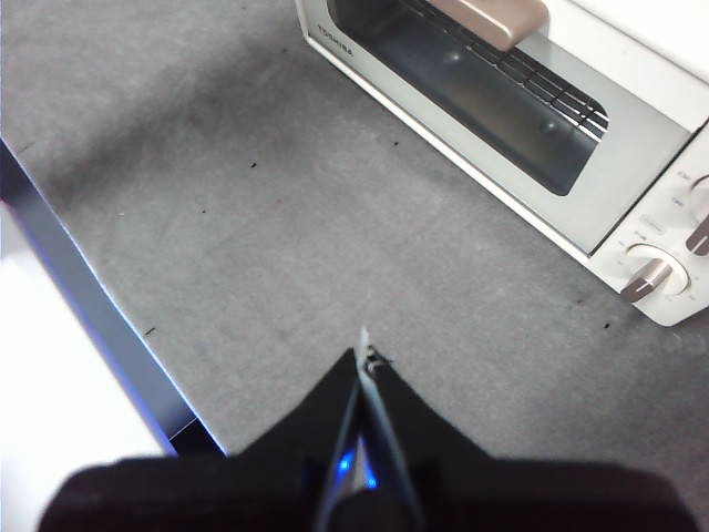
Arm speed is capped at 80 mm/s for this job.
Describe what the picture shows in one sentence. A dark gripper points over a grey surface with a few dark specks on it, with a white Toshiba toaster oven at the top right and a white area at the lower left.
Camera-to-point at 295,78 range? 0.458 m
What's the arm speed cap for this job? The arm speed is capped at 80 mm/s.
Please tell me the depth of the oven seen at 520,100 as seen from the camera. 0.399 m
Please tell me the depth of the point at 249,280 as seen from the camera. 0.388 m
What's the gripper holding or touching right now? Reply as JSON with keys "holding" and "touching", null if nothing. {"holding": null, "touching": null}
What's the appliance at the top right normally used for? It's a toaster oven, used for toasting bread and heating or baking small amounts of food.
